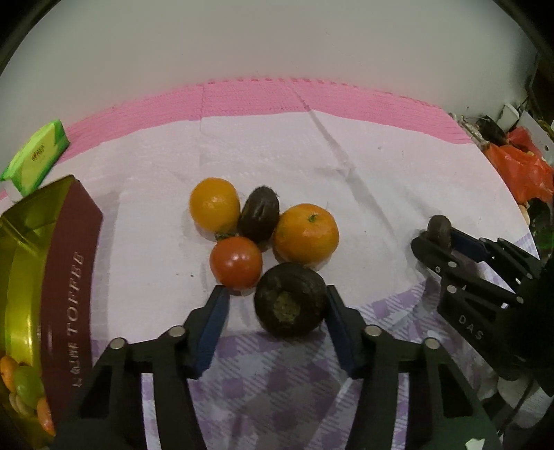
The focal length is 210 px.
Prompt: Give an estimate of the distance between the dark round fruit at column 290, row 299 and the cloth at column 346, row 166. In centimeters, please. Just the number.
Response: 14.9

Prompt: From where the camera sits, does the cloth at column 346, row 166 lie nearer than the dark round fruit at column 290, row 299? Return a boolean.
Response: false

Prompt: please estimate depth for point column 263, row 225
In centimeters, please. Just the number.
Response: 12.9

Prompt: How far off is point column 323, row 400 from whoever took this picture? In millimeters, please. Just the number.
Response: 96

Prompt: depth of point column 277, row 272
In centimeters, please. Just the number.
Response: 11.1

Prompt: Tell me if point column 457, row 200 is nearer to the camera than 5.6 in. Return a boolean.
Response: false

